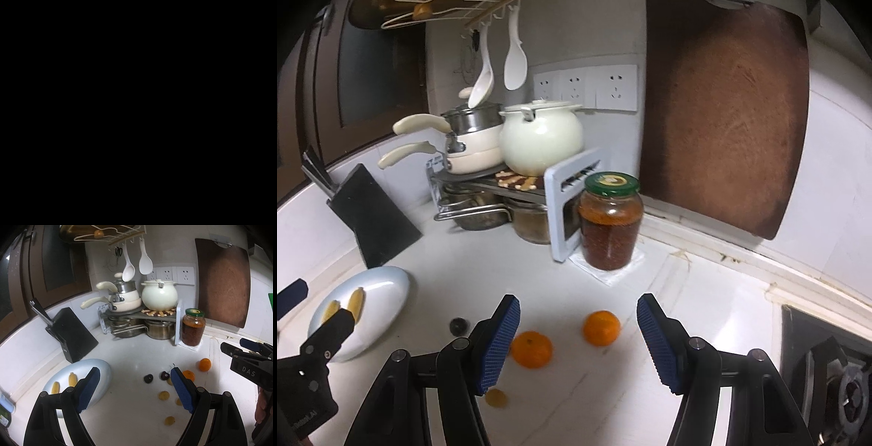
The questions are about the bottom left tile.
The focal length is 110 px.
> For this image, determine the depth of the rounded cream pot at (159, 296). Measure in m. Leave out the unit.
0.375
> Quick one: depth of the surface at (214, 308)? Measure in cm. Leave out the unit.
36.1
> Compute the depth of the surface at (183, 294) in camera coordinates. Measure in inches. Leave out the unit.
17.5
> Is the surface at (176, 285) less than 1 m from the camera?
Yes
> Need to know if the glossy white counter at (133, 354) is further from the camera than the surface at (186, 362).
Yes
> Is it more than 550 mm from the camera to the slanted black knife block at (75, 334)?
No
